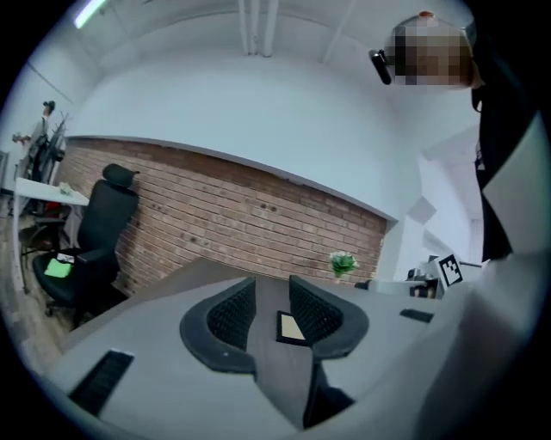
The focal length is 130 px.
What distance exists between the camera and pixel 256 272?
833 mm

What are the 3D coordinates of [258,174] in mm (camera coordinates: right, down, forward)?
(-103, -300, 889)

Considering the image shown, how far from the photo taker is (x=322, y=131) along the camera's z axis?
83.5 cm

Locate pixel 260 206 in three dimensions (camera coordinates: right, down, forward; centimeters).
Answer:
(-8.7, -6.7, 87.3)

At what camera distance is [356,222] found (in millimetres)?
970

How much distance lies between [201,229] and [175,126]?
2.569 ft

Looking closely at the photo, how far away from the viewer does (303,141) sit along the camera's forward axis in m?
0.807

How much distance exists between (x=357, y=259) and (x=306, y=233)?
1.749ft

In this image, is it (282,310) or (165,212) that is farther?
(165,212)

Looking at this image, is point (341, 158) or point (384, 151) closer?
point (341, 158)

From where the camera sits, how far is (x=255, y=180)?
2.895ft

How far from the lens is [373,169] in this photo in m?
0.877

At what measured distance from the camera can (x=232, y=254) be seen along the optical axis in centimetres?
82.3

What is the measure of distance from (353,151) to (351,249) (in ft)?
2.564

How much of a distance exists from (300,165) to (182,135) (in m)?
0.843

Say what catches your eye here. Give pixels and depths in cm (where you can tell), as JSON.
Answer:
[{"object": "dark tabletop", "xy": [164, 284], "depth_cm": 36.7}, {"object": "brick wall", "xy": [242, 216], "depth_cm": 85.3}, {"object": "black chair", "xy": [104, 228]}, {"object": "small plant", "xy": [343, 262], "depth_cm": 68.7}]

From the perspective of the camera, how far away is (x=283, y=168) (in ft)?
2.533
